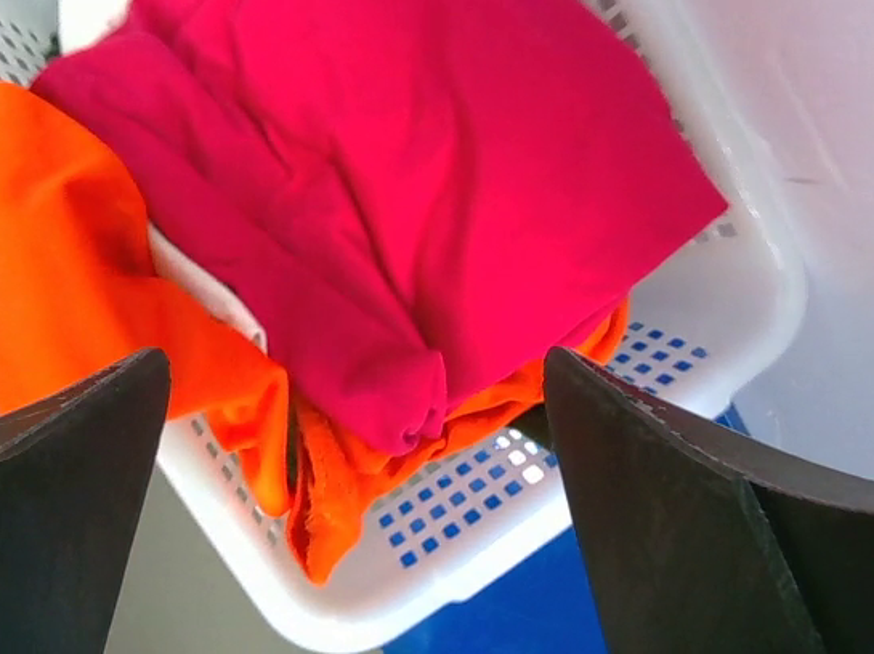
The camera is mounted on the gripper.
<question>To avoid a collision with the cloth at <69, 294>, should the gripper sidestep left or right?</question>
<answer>right</answer>
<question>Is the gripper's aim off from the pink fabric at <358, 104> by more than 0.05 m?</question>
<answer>nope</answer>
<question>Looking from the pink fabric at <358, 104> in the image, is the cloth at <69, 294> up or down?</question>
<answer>down</answer>
